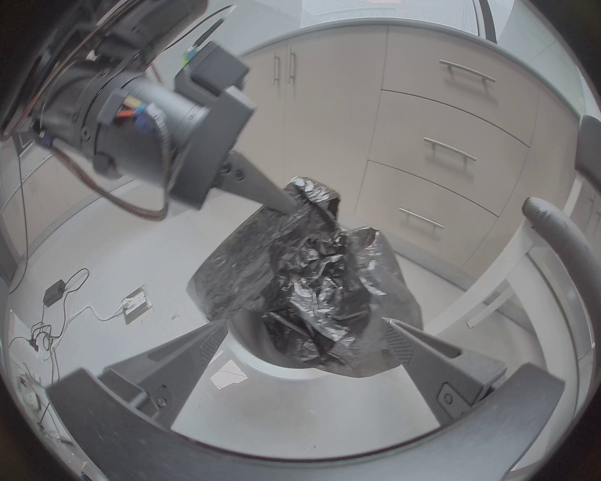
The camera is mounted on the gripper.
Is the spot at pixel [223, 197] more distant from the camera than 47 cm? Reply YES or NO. YES.
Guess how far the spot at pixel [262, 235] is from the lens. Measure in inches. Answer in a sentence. From the viewpoint of this photo, the spot at pixel [262, 235] is 5.5 in away.
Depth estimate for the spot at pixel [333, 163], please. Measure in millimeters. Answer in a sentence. The camera is separated from the spot at pixel [333, 163] by 562 mm.
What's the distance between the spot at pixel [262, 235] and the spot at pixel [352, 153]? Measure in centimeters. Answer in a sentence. Taking depth into account, the spot at pixel [262, 235] and the spot at pixel [352, 153] are 50.8 cm apart.
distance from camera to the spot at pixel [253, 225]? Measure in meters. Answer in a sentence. The camera is separated from the spot at pixel [253, 225] by 0.136 m.
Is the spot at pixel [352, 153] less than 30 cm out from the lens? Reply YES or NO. NO.
